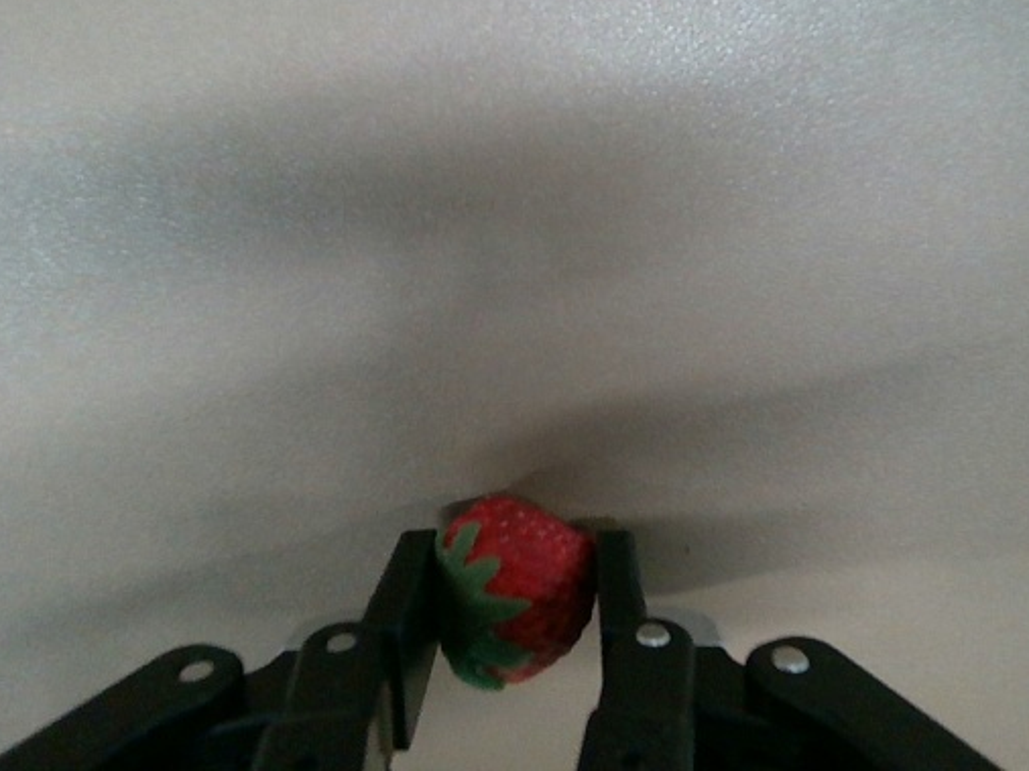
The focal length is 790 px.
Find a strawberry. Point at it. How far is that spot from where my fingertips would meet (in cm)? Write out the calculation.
Where the fingertips would meet: pixel (516, 572), depth ≈ 16.4 cm
Strawberry: pixel (515, 566), depth ≈ 13.6 cm
Forward = object depth − fingertip depth = 13.6 − 16.4 = -2.8 cm
Right of the fingertips ≈ 0.2 cm
Down from the fingertips ≈ -1.1 cm
Total distance = √(forward² + right² + down²) = √((-2.8)² + 0.2² + (-1.1)²) = 3.0 cm
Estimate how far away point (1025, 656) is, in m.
0.165
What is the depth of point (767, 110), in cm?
14.1
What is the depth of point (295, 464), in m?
0.159
